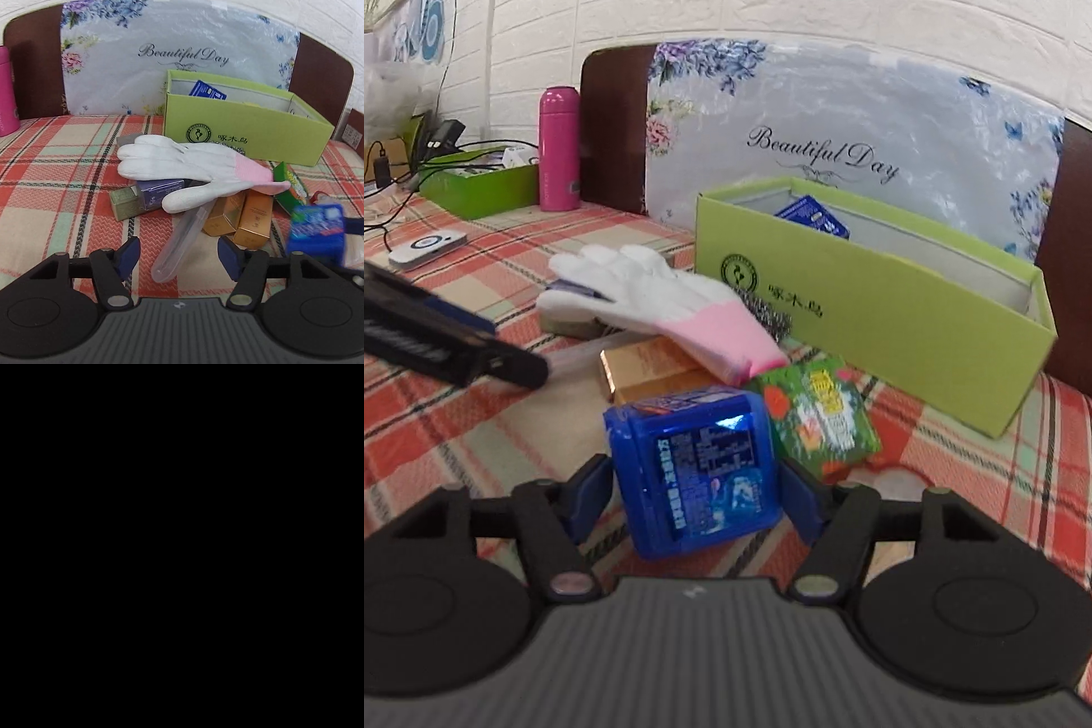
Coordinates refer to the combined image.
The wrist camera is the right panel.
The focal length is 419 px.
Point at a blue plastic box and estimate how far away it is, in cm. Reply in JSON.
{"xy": [693, 470], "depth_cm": 12.3}
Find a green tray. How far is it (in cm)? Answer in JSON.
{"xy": [479, 185], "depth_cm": 51.8}
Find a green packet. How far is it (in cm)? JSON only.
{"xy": [816, 420], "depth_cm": 20.5}
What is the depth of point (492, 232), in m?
0.477
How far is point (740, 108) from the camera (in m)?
0.409
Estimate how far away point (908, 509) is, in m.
0.082
